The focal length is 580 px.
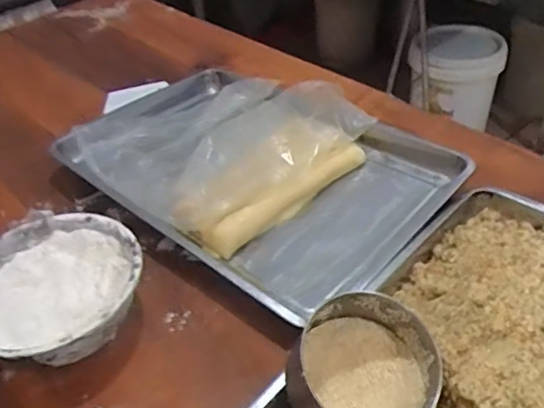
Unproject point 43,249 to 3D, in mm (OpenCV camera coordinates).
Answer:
(-302, 60, 772)

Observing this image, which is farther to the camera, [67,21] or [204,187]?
[67,21]

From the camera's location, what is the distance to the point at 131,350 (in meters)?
0.71

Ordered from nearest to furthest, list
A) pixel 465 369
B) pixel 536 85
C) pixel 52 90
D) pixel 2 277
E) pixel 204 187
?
pixel 465 369
pixel 2 277
pixel 204 187
pixel 52 90
pixel 536 85

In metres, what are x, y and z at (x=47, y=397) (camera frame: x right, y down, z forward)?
(-0.256, 0.220, 0.663)

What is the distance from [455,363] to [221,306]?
30.7cm

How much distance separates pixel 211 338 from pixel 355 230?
0.26 m

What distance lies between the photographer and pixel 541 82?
2046 mm

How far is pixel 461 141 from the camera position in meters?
1.01

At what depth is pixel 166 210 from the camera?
0.85m

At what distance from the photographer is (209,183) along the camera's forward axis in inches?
33.09

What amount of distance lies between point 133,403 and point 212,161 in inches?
13.61

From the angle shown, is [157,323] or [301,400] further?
[157,323]

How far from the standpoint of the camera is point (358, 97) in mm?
1146

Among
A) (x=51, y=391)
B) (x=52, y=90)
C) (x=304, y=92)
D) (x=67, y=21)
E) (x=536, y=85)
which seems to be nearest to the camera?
(x=51, y=391)

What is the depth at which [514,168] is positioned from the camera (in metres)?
0.92

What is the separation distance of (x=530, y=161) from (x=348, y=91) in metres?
0.38

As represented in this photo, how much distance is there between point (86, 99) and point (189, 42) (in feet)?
1.01

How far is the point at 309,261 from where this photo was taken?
0.80 metres

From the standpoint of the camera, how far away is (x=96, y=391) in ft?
2.17

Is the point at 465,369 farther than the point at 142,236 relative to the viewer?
No

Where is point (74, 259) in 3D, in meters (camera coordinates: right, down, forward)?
(-0.260, 0.073, 0.769)
